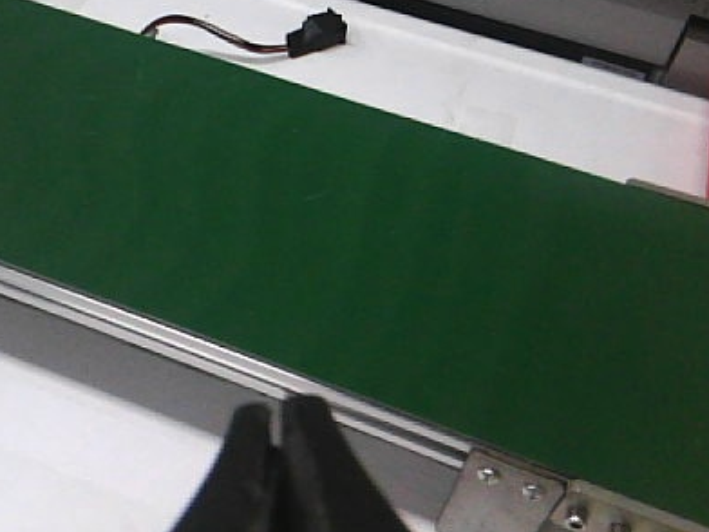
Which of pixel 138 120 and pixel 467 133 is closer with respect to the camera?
pixel 138 120

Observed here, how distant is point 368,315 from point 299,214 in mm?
56

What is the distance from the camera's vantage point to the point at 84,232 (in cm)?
35.0

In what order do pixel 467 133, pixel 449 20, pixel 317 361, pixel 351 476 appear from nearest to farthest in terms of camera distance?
pixel 351 476 → pixel 317 361 → pixel 467 133 → pixel 449 20

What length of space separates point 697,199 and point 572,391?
12.3 centimetres

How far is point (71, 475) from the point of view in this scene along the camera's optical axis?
36.1 centimetres

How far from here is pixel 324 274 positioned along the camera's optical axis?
0.354 m

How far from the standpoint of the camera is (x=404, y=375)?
33.1 centimetres

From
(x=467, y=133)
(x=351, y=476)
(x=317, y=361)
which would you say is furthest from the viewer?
(x=467, y=133)

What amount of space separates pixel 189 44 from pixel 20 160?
190 millimetres

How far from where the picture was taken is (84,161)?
0.374 meters

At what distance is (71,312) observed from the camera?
13.33 inches

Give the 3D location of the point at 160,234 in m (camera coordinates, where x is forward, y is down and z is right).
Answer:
(0.355, -0.013, -0.079)

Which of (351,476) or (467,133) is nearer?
(351,476)

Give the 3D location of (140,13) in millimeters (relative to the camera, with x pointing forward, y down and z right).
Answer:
(548, -159, -135)

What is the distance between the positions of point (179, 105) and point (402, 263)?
0.129m

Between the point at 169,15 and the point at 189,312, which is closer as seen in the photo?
the point at 189,312

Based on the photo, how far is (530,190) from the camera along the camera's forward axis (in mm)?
396

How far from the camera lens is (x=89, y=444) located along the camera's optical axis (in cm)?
37.1

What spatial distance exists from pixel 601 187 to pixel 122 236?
20.9 centimetres

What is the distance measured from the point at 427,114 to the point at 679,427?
0.248 metres

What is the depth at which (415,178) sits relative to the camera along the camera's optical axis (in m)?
0.392

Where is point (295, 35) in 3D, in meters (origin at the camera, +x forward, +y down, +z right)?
(0.542, -0.142, -0.036)
